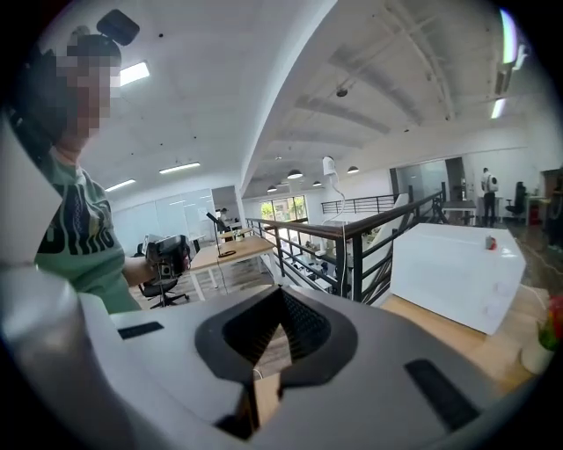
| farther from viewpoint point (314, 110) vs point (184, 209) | point (184, 209) |
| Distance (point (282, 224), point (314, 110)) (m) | 3.52 |
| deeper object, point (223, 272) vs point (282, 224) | point (223, 272) |
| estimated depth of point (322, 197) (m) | 8.73 |
